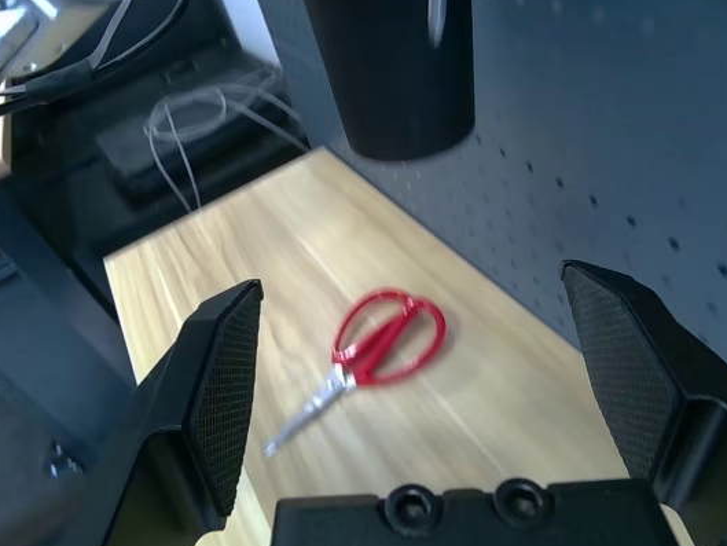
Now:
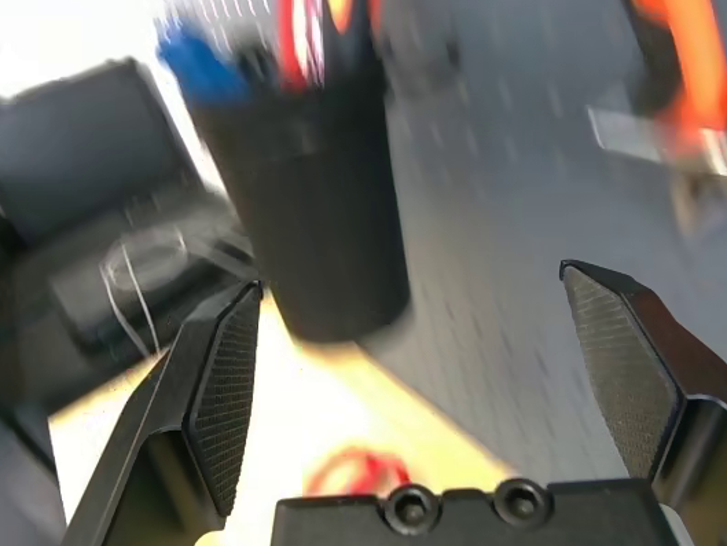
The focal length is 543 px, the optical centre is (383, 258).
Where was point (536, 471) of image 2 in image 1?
[571, 320]
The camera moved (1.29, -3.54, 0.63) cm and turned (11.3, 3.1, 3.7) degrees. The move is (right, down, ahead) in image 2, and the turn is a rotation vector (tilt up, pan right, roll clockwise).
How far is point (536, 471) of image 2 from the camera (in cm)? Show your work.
Same point in image 1: (571, 320)
Lens distortion: small
Without the rotation = (571, 320) rotated by (-11.3, -3.1, -3.7) degrees = (553, 418)
Shift in y = 418 − 471 = -53 px
Pixels from centre = 418 − 258 = 160 px
Depth = (focal length × move down − pixels from centre × move ahead) / shift = (543 × (-3.54) − 160 × 0.63) / (-53) = (-1922.22 − 100.8) / (-53) = -2023.02 / (-53) = 38.2 cm
